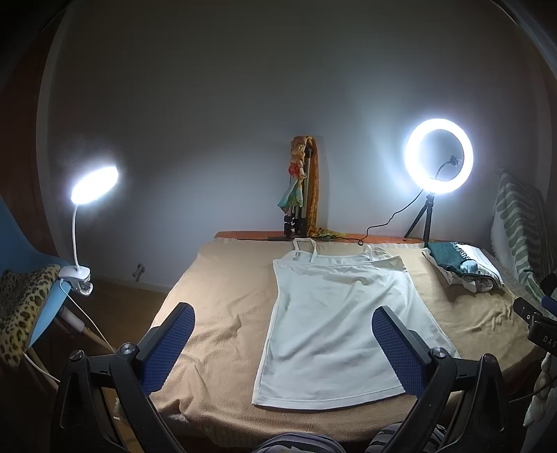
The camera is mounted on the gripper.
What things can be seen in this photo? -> There is a strappy garment spread on a cloth-covered surface, a clip-on lamp, a round light on a tripod, a pile of folded fabric, a chair with a spotted cushion, a striped pillow and two gripper arms.
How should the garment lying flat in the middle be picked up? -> Grip the fabric gently by its top edge or straps and lift slowly so it doesn't snag or stretch.
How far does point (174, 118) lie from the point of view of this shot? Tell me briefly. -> Close to 0.598 m.
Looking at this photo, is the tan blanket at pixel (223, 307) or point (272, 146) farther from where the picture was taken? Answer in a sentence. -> That's point (272, 146).
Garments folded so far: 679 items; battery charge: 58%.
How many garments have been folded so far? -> 679 items
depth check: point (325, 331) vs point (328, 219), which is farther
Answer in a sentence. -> The farther one is point (328, 219).
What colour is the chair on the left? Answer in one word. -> Blue
